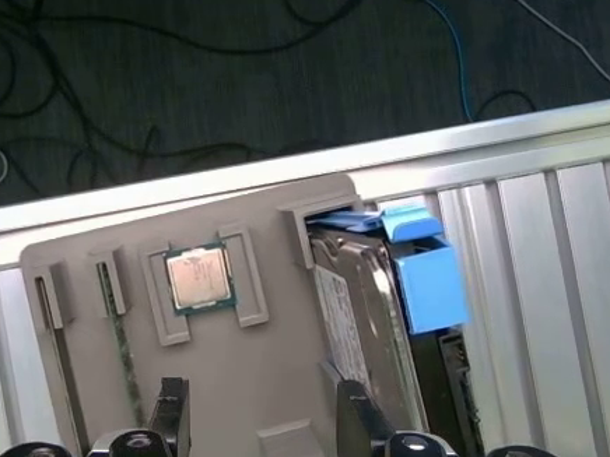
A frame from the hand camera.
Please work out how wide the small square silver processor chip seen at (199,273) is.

3.5 cm

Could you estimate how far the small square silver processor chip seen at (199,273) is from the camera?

31.9 cm

